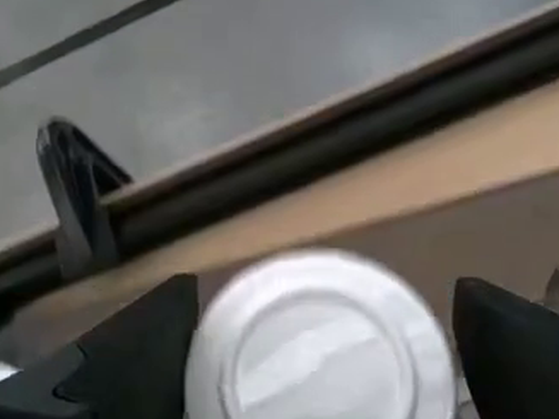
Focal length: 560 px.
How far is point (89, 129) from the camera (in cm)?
149.0
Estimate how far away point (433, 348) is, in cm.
8.7
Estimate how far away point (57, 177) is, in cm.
22.4
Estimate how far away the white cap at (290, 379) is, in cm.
8.8
